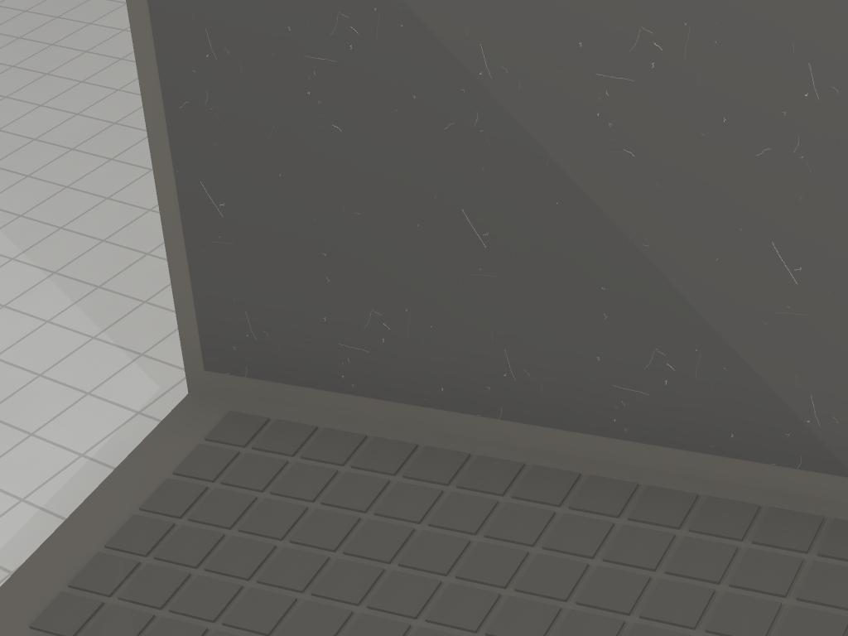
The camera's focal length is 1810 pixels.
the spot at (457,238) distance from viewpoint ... 54.9 cm
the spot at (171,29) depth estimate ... 57.1 cm
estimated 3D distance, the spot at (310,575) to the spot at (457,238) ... 11.0 cm
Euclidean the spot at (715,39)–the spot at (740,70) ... 1.1 cm
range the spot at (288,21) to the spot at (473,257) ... 9.1 cm
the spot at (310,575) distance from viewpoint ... 53.2 cm
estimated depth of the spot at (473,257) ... 54.9 cm
